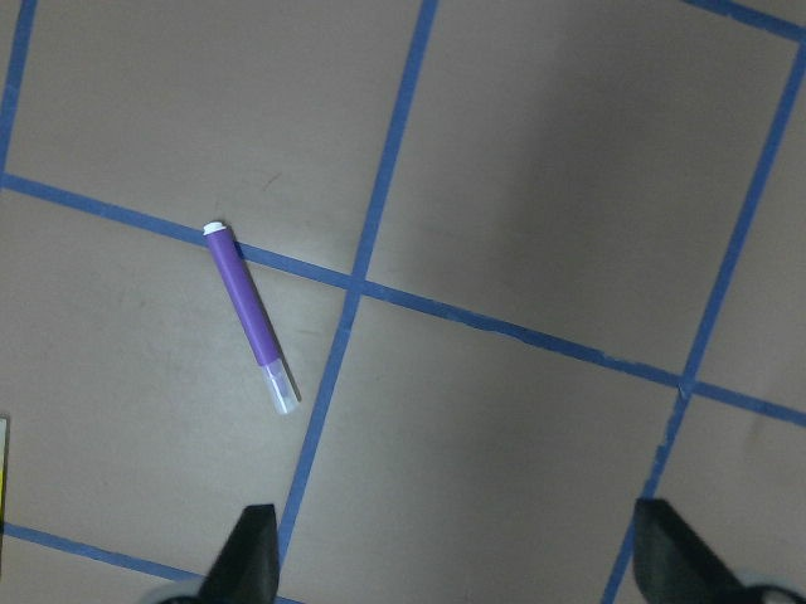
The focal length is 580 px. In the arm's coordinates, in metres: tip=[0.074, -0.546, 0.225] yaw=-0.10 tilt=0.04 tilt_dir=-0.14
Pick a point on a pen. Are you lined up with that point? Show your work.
Pen: pixel (219, 239)
Where the gripper would land: (414, 347)
Offset right in the image ≈ -0.125 m
Offset up in the image ≈ 0.076 m
Image right, in the arm's axes = (cos(yaw), sin(yaw)) = (cos(-0.10), sin(-0.10)) = (0.995, -0.100)
Image up, in the arm's axes = (-sin(yaw), cos(yaw)) = (0.100, 0.995)
Move = offset right × image right + offset up × image up = -0.125 × (0.995, -0.100) + 0.076 × (0.100, 0.995) = (-0.117, 0.088) m
Target = tip + move = (0.074, -0.546) + (-0.117, 0.088) = (-0.043, -0.458) m
Distance to move = √((-0.117)² + 0.088²) = 0.146 m
Lined up (within 0.02 m)? 0.146 ≥ 0.02, so no
